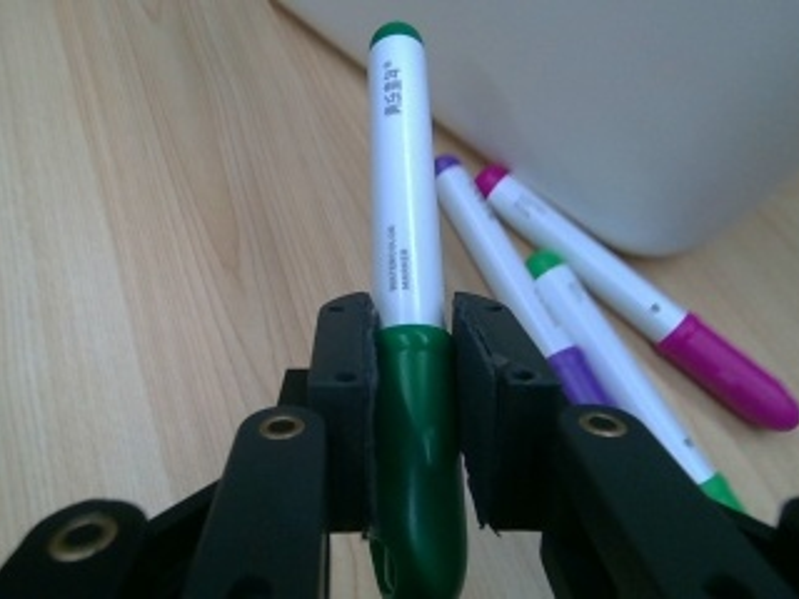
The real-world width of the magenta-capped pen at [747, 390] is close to 1.4 cm.
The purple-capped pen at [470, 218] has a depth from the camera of 19.7 cm.
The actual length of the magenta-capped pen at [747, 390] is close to 13.5 cm.
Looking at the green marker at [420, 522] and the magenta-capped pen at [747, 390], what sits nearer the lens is the green marker.
